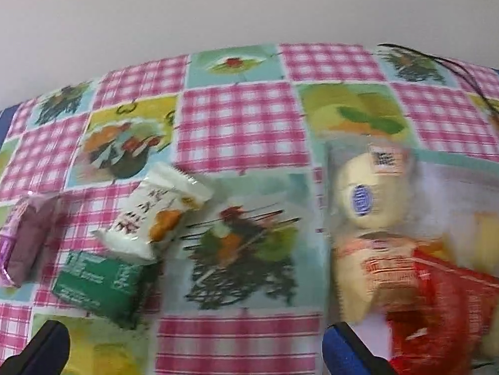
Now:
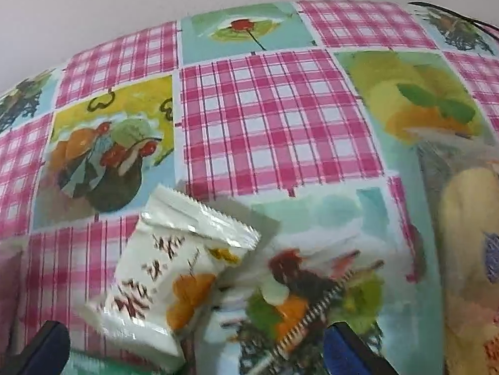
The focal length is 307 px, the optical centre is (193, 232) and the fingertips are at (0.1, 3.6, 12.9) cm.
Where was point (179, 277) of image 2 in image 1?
[160, 211]
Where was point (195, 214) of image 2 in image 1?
[176, 179]
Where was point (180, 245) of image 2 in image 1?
[164, 194]
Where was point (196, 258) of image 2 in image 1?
[172, 201]
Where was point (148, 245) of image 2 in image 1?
[145, 194]
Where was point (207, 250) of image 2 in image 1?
[180, 198]
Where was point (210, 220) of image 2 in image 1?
[185, 182]
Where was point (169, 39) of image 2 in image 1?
[180, 68]
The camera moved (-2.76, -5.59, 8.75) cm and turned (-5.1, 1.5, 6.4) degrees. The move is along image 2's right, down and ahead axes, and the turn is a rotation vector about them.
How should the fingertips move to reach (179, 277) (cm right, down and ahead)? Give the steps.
In image 1: (160, 211)
Lens distortion: small
Without the rotation = (160, 211) rotated by (5.1, -1.5, -6.4) degrees = (148, 188)
Parallax in y = 188 - 277 = -89 px
Pixels from centre = 188 - 232 = -44 px
Depth = (focal length * move down - pixels from centre * move ahead) / parallax = (307 * (-5.59) - (-44) * 8.75) / (-89) = (-1716.13 - (-385)) / (-89) = -1331.13 / (-89) = 15.0 cm
Right of the camera = (x - centre x) * depth / focal length = (179 - 193) * 15.0 / 307 = -0.7 cm
Down from the camera = (y - centre y) * depth / focal length = (277 - 232) * 15.0 / 307 = 2.2 cm
Offset = (right, down, depth) - fingertips = (-0.7, 2.2, 15.0) - (0.1, 3.6, 12.9) = (-0.8, -1.4, 2.1) cm
Would the fingertips close on that exact spot? no
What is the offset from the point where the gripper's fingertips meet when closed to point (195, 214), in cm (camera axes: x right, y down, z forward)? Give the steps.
In image 1: (176, 179)
Lens distortion: small
Without the rotation = (176, 179) rotated by (5.1, -1.5, -6.4) degrees = (160, 153)
Parallax in y = 153 - 214 = -61 px
Pixels from centre = 153 - 232 = -79 px
Depth = (focal length * move down - pixels from centre * move ahead) / parallax = (307 * (-5.59) - (-79) * 8.75) / (-61) = (-1716.13 - (-691.25)) / (-61) = -1024.88 / (-61) = 16.8 cm
Right of the camera = (x - centre x) * depth / focal length = (195 - 193) * 16.8 / 307 = 0.1 cm
Down from the camera = (y - centre y) * depth / focal length = (214 - 232) * 16.8 / 307 = -1.0 cm
Offset = (right, down, depth) - fingertips = (0.1, -1.0, 16.8) - (0.1, 3.6, 12.9) = (0.0, -4.6, 3.9) cm
Would the fingertips close on that exact spot? no
